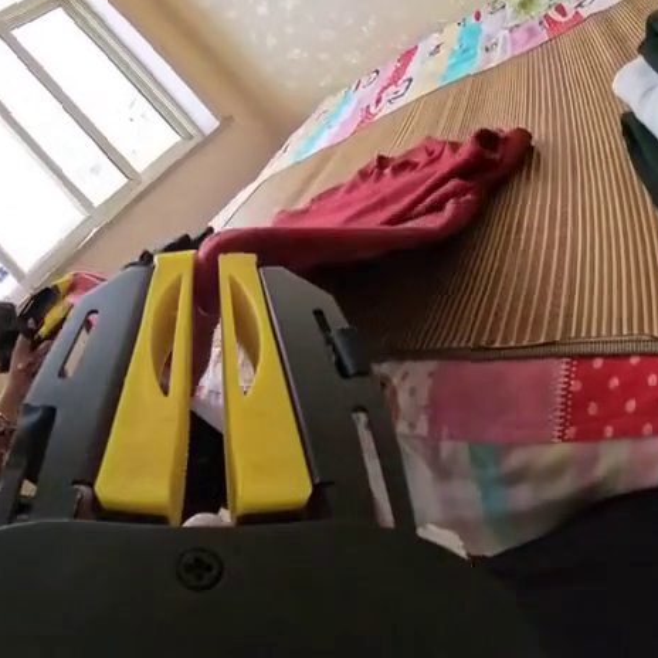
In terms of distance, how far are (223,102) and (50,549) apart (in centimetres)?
236.1

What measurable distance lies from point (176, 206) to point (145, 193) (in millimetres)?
169

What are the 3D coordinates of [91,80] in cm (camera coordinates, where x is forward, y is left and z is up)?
(163.7, 124.0, 137.5)

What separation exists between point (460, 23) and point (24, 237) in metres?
2.084

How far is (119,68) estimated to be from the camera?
5.695 feet

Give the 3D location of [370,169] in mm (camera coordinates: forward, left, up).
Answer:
(795, -98, 320)

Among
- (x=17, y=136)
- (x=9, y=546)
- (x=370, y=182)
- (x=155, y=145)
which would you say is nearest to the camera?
(x=9, y=546)

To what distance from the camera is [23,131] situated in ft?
4.475

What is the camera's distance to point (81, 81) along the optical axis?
159.7 centimetres

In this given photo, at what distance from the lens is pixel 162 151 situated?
1.940 meters

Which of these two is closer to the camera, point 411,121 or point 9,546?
point 9,546

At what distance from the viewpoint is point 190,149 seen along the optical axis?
1833mm

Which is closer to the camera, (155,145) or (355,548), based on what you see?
(355,548)

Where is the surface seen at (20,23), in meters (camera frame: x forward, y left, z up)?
(1.325, 1.620, 1.720)

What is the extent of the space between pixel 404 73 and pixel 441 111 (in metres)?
0.567

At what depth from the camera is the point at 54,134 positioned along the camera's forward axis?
149.7 centimetres

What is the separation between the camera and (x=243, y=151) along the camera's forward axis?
79.66 inches

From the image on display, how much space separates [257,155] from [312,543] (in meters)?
2.285

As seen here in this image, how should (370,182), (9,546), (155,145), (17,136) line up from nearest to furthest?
1. (9,546)
2. (370,182)
3. (17,136)
4. (155,145)

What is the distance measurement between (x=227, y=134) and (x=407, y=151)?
1531 mm

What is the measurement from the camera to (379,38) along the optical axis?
149.4 centimetres

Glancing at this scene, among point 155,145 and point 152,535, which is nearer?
point 152,535

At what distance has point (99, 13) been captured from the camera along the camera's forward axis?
1.549 m
